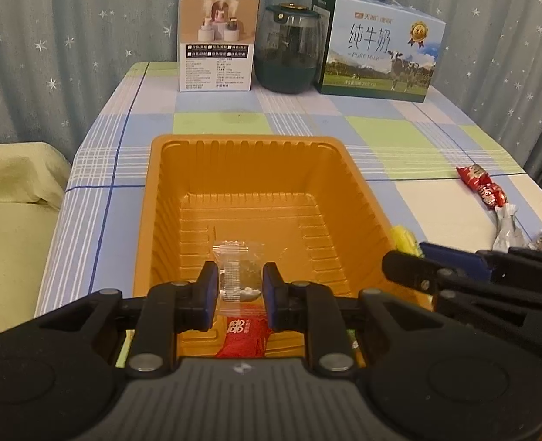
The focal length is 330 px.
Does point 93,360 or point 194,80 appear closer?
point 93,360

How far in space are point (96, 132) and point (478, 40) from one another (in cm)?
106.6

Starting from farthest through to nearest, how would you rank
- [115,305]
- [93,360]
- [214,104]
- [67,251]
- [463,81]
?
[463,81] → [214,104] → [67,251] → [115,305] → [93,360]

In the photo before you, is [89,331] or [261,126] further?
[261,126]

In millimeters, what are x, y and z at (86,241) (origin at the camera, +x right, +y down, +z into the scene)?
(-188, 25, 294)

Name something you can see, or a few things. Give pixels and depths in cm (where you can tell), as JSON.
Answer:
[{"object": "orange plastic tray", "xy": [246, 158], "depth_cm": 35.1}, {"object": "red packet", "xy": [243, 335], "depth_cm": 23.2}, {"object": "clear snack packet", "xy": [236, 262]}, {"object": "dark glass jar", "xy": [289, 49]}, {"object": "white box", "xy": [217, 40], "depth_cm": 49.0}, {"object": "milk carton box", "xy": [379, 49], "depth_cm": 55.8}]

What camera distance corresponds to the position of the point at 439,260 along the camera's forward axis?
0.178 m

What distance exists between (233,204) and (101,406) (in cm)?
32.0

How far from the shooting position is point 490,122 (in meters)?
1.066

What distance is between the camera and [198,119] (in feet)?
1.566

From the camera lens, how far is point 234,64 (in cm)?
52.9

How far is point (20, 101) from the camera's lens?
0.685m

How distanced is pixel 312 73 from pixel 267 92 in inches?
3.70

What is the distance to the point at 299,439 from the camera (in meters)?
0.044

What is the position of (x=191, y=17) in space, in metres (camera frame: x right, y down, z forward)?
(-0.126, -0.333, 0.449)

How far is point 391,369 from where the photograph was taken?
5.9cm

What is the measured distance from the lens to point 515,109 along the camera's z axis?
0.972m

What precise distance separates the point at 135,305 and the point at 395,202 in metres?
0.377
